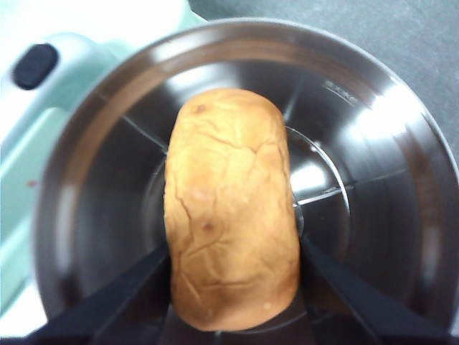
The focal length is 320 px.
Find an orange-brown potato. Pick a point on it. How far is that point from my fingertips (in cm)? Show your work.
Where the fingertips would meet: pixel (237, 249), depth ≈ 12.3 cm
Orange-brown potato: pixel (230, 208), depth ≈ 10.1 cm
Ahead = object depth − fingertip depth = 10.1 − 12.3 = -2.2 cm
Right of the fingertips ≈ -0.2 cm
Down from the fingertips ≈ -1.8 cm
Distance = √(ahead² + right² + down²) = √((-2.2)² + (-0.2)² + (-1.8)²) = 2.8 cm
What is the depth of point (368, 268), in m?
0.150
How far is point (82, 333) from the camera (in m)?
0.067
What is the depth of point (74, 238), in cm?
13.2
